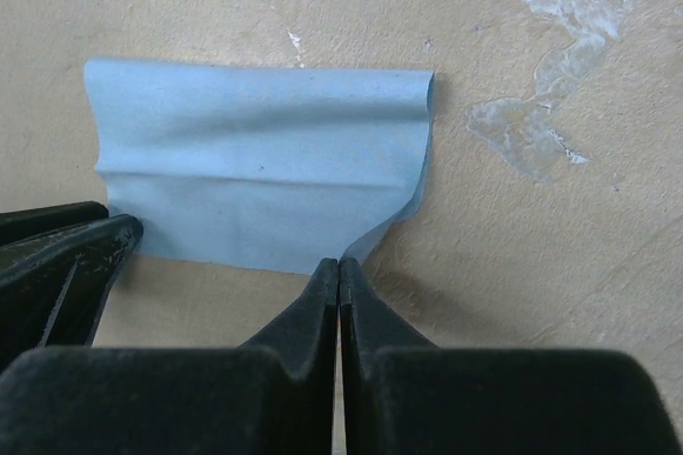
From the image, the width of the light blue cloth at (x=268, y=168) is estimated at 8 centimeters.
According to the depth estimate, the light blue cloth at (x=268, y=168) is 17 centimeters from the camera.
